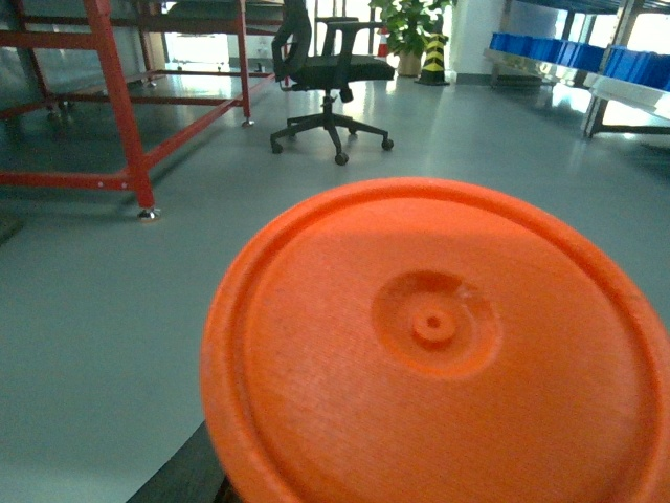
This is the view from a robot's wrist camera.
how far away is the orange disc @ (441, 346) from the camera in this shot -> 6.9 centimeters
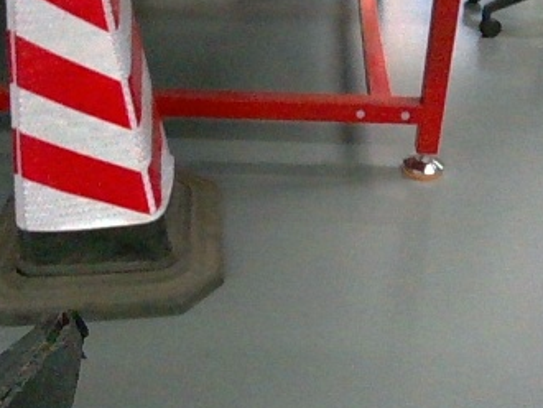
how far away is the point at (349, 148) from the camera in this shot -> 133.6 centimeters
